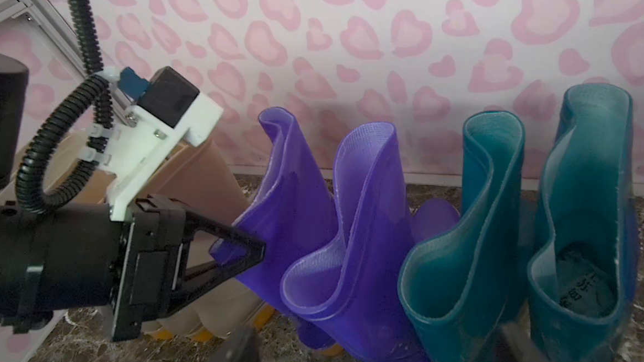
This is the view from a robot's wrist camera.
1. Is the teal boot near column 455, row 268 in the direction the gripper goes when it moves right in the camera image?
(1) no
(2) yes
2
2. Which side of the frame should the arm head for if it wants to touch the teal boot near column 455, row 268: right or left?
(1) right
(2) left
1
